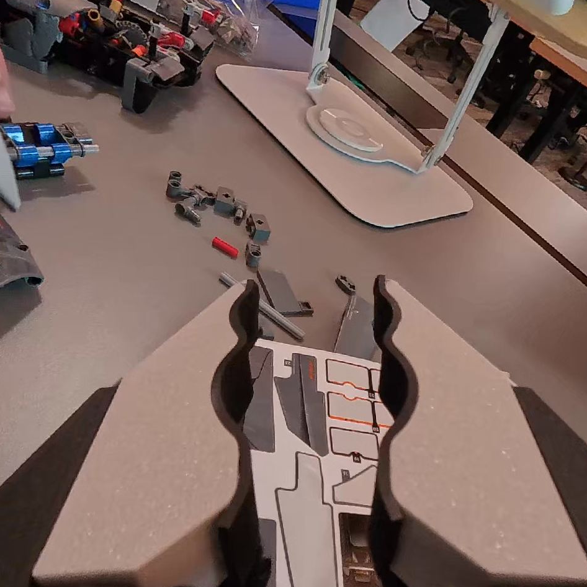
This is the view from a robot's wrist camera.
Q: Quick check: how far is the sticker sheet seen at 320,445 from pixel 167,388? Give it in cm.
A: 13.1
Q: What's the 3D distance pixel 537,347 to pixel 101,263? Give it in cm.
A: 28.2
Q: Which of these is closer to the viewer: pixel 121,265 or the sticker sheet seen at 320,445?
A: sticker sheet seen at 320,445
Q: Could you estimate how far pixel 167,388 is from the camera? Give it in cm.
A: 9.2
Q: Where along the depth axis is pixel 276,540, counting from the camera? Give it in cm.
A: 17.3
